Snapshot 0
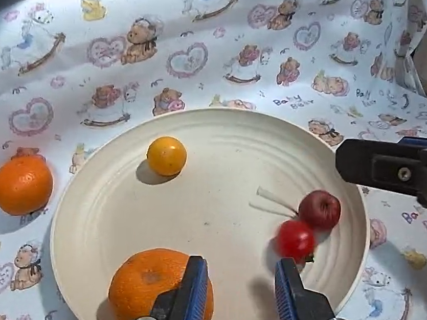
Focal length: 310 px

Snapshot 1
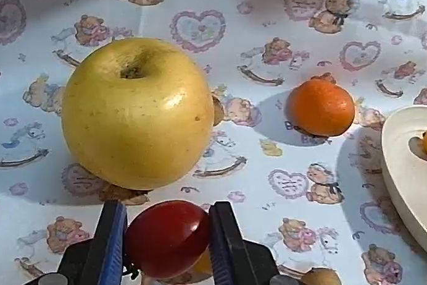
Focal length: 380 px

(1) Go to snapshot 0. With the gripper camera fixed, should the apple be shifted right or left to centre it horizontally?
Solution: Left
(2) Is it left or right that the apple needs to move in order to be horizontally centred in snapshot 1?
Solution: Right
